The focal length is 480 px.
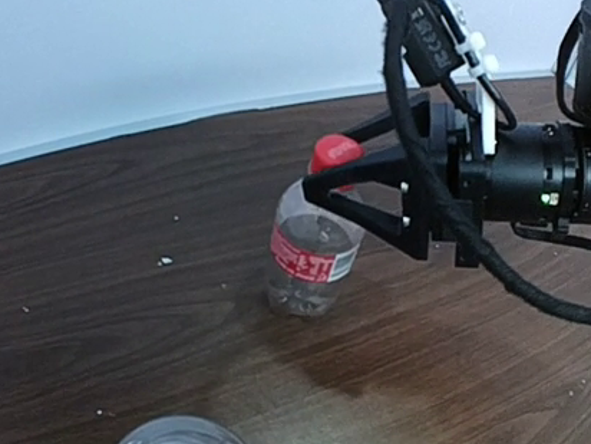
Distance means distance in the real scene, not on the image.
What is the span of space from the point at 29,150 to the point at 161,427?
1.306 ft

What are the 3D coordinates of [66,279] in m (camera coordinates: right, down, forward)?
(-0.191, 0.048, 0.371)

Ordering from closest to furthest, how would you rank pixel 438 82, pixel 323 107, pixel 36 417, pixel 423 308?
pixel 438 82 → pixel 36 417 → pixel 423 308 → pixel 323 107

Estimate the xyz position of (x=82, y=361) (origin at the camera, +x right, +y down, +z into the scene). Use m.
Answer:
(-0.160, 0.106, 0.330)

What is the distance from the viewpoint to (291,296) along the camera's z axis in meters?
0.358

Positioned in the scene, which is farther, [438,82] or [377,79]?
[377,79]

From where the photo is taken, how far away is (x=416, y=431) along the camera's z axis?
33.7cm

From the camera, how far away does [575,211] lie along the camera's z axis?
0.759ft

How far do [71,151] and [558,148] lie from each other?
17.56 inches

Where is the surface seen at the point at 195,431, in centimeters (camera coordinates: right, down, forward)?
(-4.0, 8.6, 18.3)

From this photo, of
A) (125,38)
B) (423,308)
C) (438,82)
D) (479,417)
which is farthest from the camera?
(125,38)

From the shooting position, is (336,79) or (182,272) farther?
(336,79)

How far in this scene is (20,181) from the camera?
430mm

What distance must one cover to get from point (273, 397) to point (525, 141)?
24.3 centimetres

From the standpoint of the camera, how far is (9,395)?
0.982 feet

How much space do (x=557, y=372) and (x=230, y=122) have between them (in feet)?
1.394

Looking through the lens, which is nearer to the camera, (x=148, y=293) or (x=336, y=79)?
(x=148, y=293)

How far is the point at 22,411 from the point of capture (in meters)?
0.294

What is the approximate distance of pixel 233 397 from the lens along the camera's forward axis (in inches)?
13.15

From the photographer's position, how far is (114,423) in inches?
12.00

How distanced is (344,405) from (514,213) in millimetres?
193

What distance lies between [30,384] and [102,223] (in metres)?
0.162

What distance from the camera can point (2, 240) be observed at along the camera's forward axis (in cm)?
38.4
